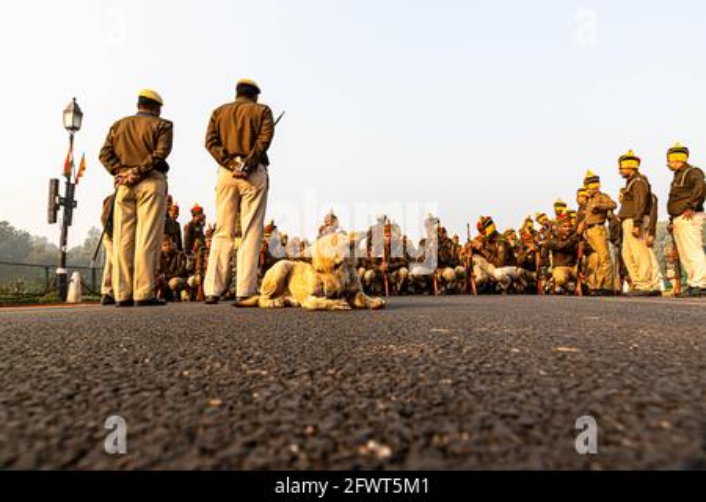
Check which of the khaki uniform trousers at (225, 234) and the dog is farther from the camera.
the khaki uniform trousers

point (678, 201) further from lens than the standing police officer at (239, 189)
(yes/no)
yes

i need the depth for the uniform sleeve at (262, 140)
about 3.98 m

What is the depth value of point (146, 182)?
about 4.02 m

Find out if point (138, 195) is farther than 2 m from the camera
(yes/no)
yes

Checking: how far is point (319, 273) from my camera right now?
about 3.51 m

